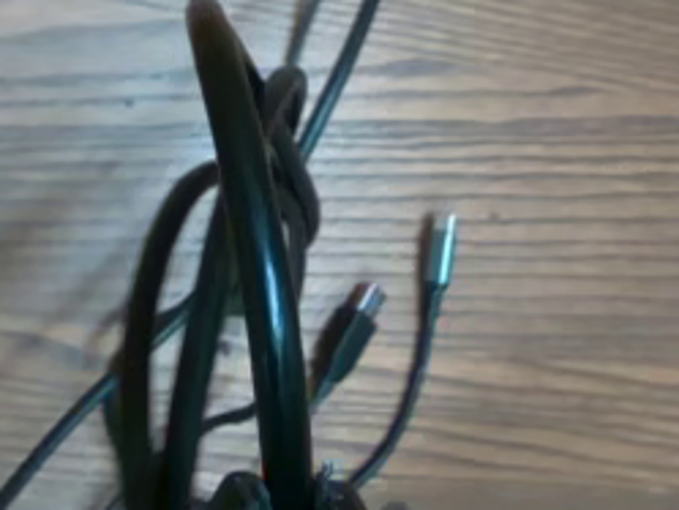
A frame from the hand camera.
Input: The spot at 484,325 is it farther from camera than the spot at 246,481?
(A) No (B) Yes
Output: B
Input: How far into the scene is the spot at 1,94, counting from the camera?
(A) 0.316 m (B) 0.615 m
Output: A
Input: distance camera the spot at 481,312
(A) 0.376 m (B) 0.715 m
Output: A
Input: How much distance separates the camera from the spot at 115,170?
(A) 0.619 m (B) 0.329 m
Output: B
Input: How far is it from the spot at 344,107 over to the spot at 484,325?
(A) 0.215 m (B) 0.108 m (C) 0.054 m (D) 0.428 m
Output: B
